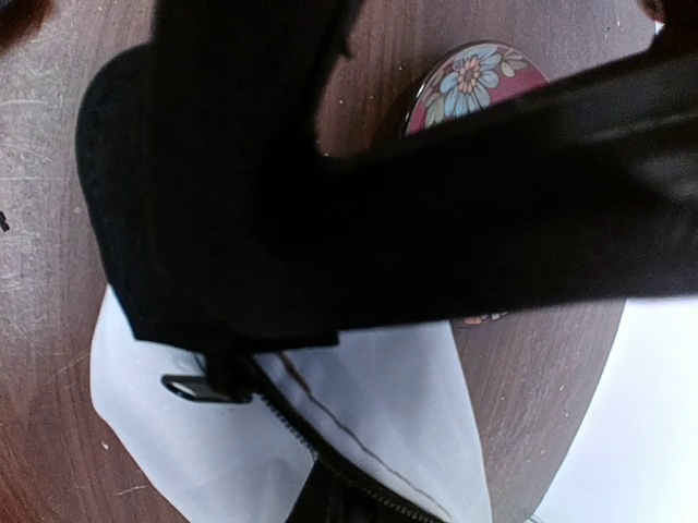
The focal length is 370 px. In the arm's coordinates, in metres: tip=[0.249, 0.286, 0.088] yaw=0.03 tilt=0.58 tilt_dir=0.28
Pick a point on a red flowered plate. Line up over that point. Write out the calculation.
Red flowered plate: at (481, 75)
Going straight down, the gripper lands at: (264, 344)
Error right in the picture ≈ 0.117 m
Error up in the picture ≈ 0.122 m
Picture right, in the arm's axes = (cos(yaw), sin(yaw)) = (cos(0.03), sin(0.03)) = (1.000, 0.030)
Picture up, in the arm's axes = (-sin(yaw), cos(yaw)) = (-0.030, 1.000)
Move = error right · picture right + error up · picture up = 0.117 · (1.000, 0.030) + 0.122 · (-0.030, 1.000) = (0.113, 0.126) m
New position = tip + move = (0.249, 0.286) + (0.113, 0.126) = (0.362, 0.412) m
Length of the move = √(0.113² + 0.126²) = 0.169 m
Lined up to begin with (within 0.02 m)? 0.169 ≥ 0.02, so no
